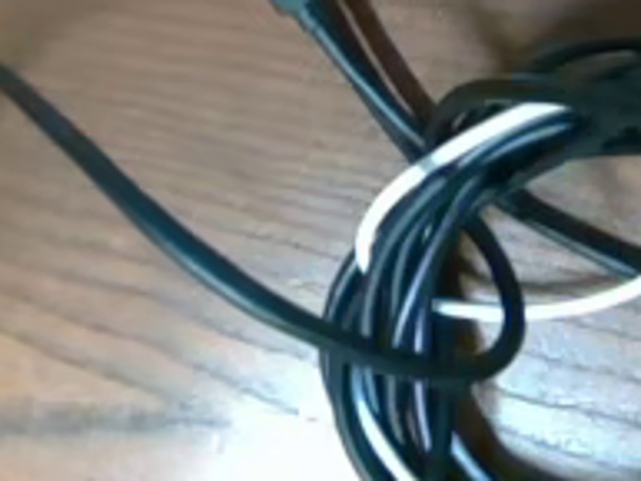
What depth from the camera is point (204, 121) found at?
0.836ft

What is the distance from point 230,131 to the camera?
0.253m

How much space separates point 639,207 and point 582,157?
0.017 metres

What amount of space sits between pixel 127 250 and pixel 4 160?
42mm

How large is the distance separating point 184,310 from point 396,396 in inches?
2.42

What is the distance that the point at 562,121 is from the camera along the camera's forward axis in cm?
19.9

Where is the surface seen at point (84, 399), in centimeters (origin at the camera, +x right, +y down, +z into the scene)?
(-5.9, 3.9, 27.4)

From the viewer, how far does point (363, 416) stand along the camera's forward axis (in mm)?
227

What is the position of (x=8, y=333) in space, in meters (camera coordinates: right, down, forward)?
(-0.081, 0.024, 0.279)

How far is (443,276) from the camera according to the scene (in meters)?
0.238

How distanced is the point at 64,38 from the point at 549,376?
14.2 centimetres

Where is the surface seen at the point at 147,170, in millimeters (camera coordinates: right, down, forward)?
(-42, -17, 261)

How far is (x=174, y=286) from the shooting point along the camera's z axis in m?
0.262

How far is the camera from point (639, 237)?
0.736 ft

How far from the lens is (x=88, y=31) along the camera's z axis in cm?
26.4

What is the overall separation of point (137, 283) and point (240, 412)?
4.0 cm

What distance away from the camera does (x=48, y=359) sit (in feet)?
0.905

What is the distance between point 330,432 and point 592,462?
0.191 ft
